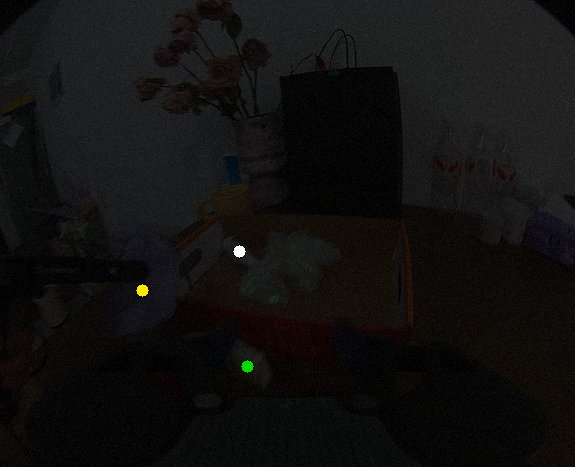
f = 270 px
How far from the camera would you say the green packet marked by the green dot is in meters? Roughly 0.230 m from the viewpoint.
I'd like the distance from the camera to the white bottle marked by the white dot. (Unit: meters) The camera is 0.454 m from the white bottle marked by the white dot.
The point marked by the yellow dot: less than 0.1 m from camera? No.
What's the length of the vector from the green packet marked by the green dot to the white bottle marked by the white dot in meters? Roughly 0.254 m.
